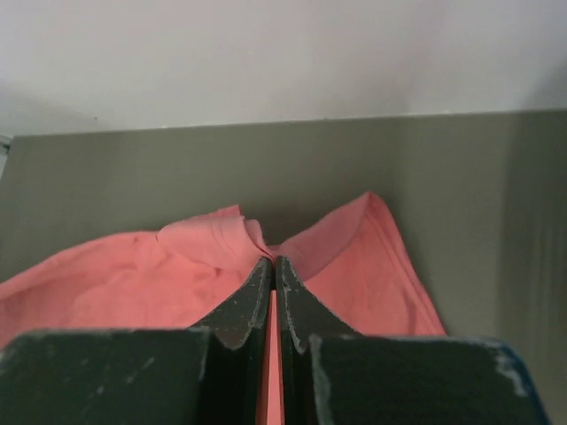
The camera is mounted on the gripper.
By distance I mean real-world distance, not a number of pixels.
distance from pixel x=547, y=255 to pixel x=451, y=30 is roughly 17 centimeters
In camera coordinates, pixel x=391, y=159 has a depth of 31 centimeters.
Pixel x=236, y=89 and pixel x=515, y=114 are 24 centimeters apart.
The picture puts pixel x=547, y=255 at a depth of 25 centimeters.
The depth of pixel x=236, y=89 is 32 centimeters.
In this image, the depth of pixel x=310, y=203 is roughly 34 centimeters.
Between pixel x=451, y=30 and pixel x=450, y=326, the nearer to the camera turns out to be pixel x=451, y=30.
